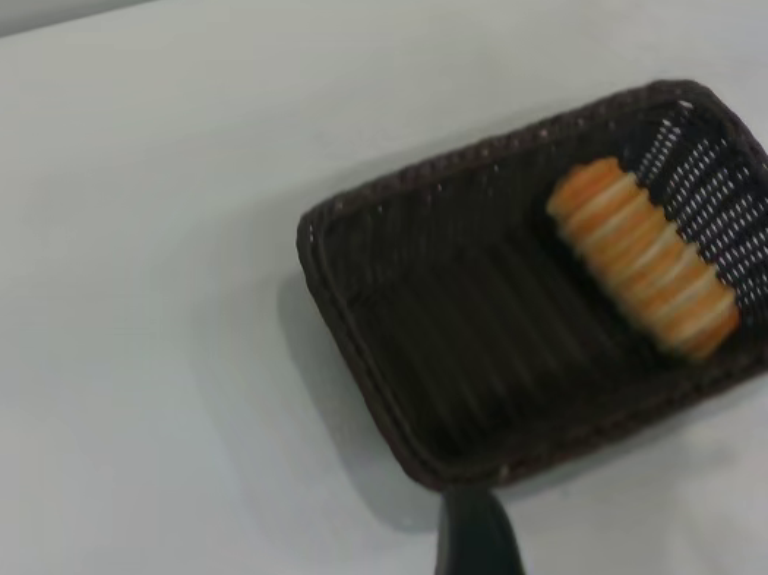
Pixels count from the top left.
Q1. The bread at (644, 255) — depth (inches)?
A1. 22.6 in

